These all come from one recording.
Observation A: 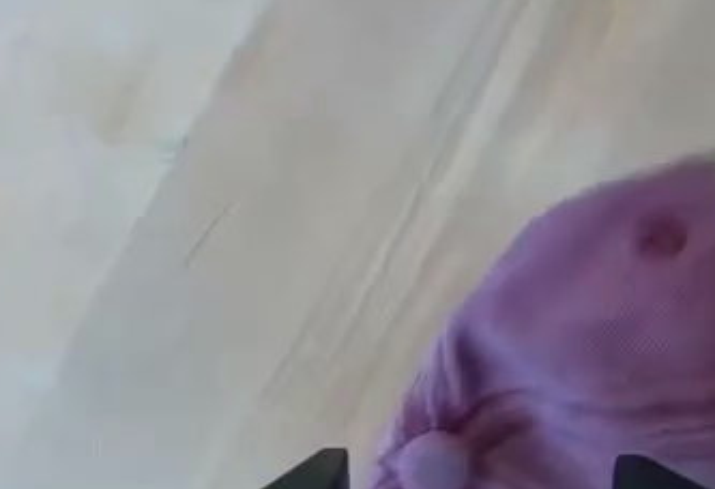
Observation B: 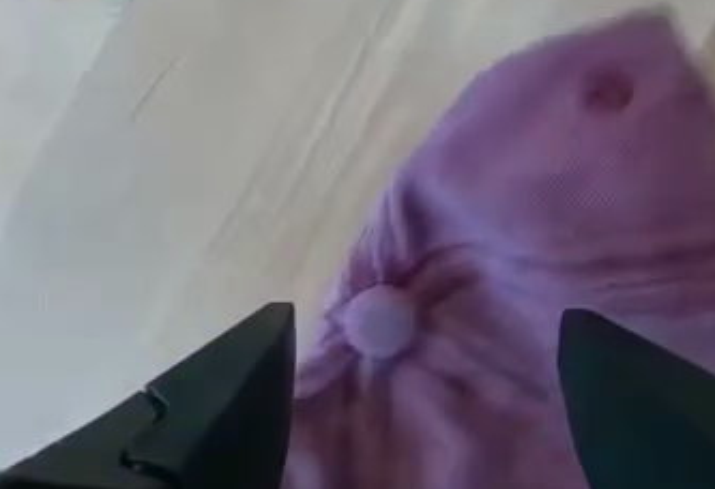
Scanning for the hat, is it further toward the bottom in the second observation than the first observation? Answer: no
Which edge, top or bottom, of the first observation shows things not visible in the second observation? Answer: top
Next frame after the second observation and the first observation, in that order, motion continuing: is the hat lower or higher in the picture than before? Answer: lower
